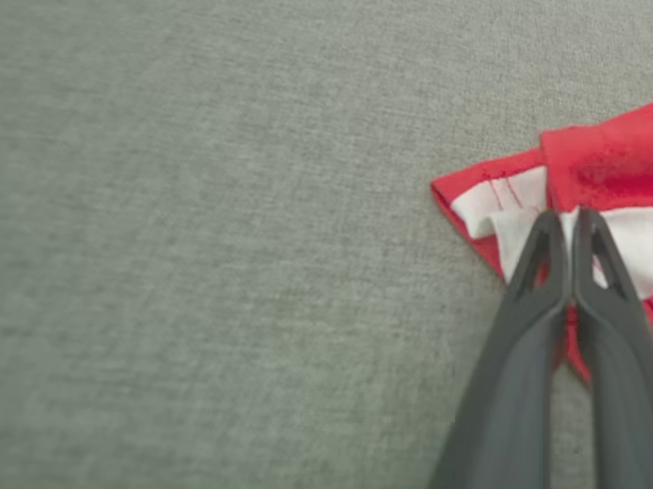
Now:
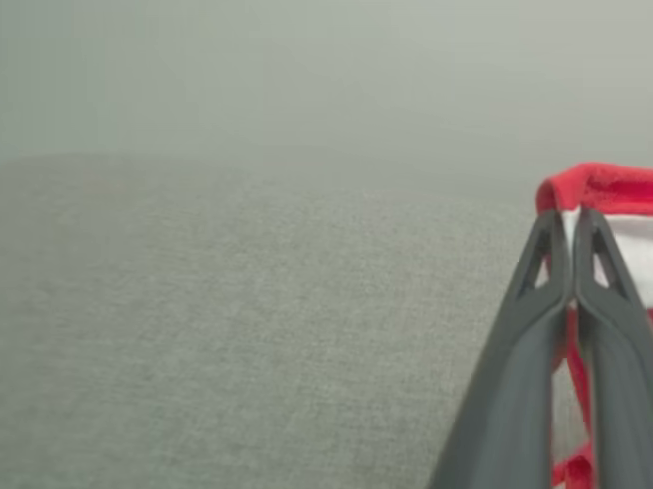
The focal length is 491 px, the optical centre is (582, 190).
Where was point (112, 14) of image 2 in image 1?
out of view
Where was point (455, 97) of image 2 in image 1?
out of view
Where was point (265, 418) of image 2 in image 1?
[113, 65]
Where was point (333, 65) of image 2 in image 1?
out of view
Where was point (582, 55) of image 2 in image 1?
out of view
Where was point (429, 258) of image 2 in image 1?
out of view
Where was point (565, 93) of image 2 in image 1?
out of view
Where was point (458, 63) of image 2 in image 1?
out of view
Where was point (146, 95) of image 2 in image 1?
out of view
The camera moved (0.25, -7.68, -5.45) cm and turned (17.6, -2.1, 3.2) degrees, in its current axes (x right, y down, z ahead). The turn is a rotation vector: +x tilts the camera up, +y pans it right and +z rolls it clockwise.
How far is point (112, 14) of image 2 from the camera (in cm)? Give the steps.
Same point in image 1: out of view, so can't triangulate
Estimated depth ≈ 54.7 cm
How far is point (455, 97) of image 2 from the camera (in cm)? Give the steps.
Same point in image 1: out of view, so can't triangulate
Estimated depth ≈ 62.3 cm
